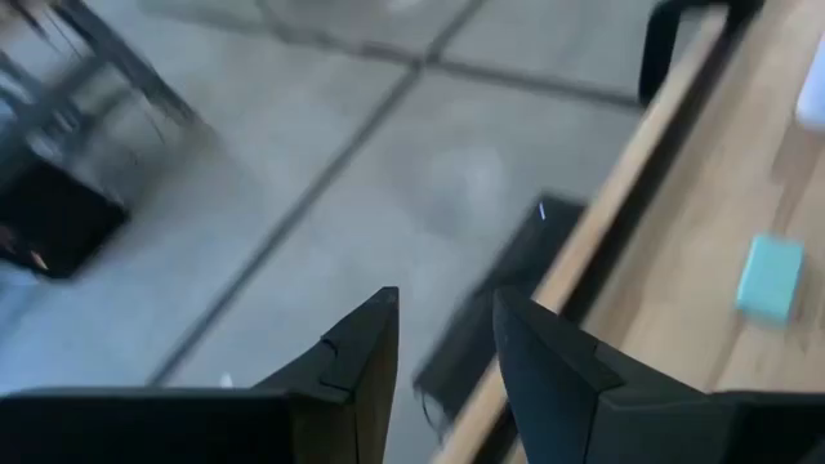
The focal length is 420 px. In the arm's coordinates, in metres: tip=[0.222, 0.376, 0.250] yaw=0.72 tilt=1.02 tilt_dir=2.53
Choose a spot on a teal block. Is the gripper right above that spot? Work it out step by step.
Teal block: pixel (771, 271)
Where the gripper would land: (558, 451)
Gap right in the image ≈ 0.174 m
Gap up in the image ≈ 0.106 m
Image right, in the arm's axes = (cos(yaw), sin(yaw)) = (cos(0.72), sin(0.72)) = (0.752, 0.659)
Image up, in the arm's axes = (-sin(yaw), cos(yaw)) = (-0.659, 0.752)
Move = gap right × image right + gap up × image up = 0.174 × (0.752, 0.659) + 0.106 × (-0.659, 0.752) = (0.061, 0.194) m
Goal = tip + move = (0.222, 0.376) + (0.061, 0.194) = (0.283, 0.570) m
Distance to move = √(0.061² + 0.194²) = 0.203 m
Lined up (within 0.02 m)? 0.203 ≥ 0.02, so no
